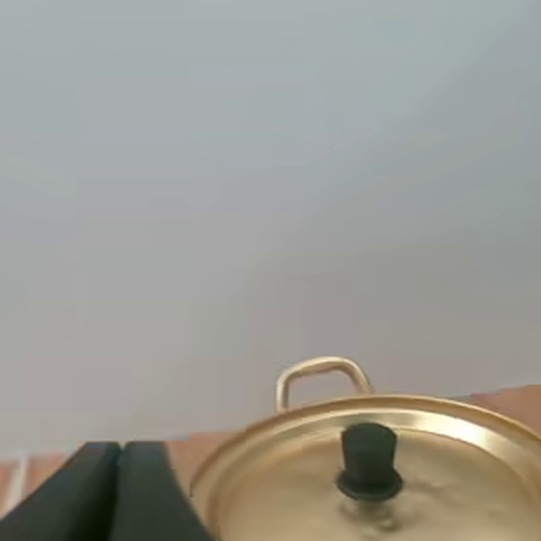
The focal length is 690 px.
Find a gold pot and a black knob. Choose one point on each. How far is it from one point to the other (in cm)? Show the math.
Gold pot: at (422, 522), depth ≈ 27.3 cm
Black knob: at (367, 478), depth ≈ 28.9 cm
Difference in the image plane ≈ 2.3 cm
Depth difference = 28.9 - 27.3 = 1.6 cm
Straight-line distance = sqrt(difference in the image plane^2 + depth difference^2) = sqrt(2.3^2 + 1.6^2) = 2.8 cm
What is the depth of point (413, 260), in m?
0.48
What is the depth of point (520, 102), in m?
0.44
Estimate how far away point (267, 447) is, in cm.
35.2
